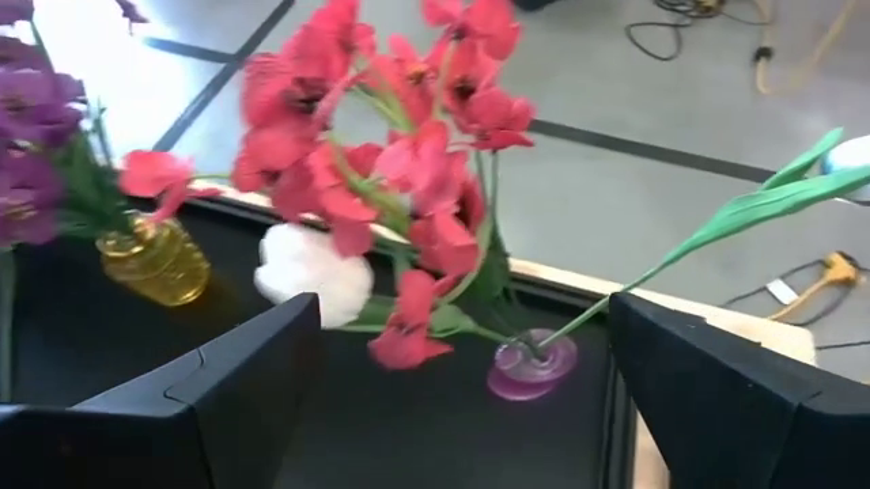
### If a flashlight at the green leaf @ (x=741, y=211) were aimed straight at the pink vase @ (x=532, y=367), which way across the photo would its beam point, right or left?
left

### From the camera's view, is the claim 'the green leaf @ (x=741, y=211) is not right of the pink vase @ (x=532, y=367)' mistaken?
yes

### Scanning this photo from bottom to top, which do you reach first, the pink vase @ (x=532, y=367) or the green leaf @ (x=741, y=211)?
the pink vase

